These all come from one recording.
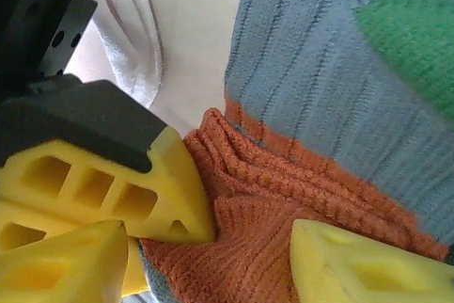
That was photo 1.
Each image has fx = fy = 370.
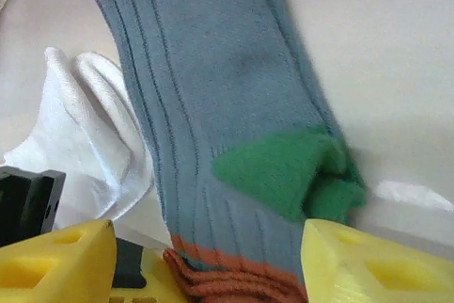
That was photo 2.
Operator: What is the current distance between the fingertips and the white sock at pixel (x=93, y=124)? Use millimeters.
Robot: About 100 millimeters straight-line.
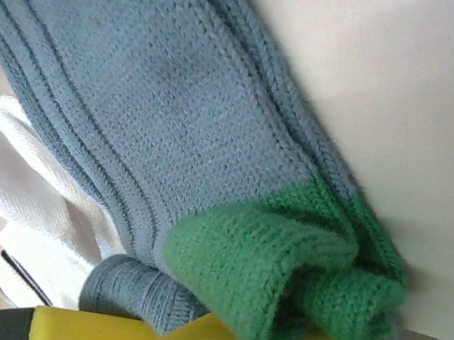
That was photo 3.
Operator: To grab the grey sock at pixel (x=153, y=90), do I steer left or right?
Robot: From what I can see, left.
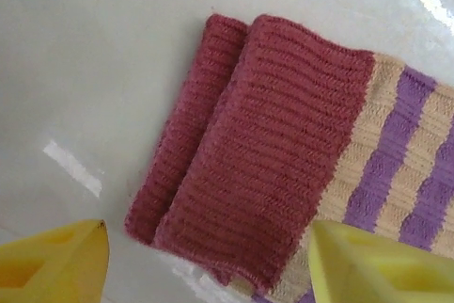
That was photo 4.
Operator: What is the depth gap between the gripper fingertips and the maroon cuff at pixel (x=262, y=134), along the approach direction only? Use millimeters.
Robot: Approx. 23 millimeters.
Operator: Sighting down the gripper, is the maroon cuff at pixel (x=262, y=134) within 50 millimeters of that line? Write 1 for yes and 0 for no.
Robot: 1
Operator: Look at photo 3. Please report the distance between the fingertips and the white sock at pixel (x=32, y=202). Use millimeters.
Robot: It's 114 millimeters.
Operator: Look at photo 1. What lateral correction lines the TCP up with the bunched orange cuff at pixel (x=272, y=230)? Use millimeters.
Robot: Roughly 17 millimeters to the right.
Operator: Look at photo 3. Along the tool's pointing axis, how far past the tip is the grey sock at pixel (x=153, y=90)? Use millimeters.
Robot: That'd be 17 millimeters.
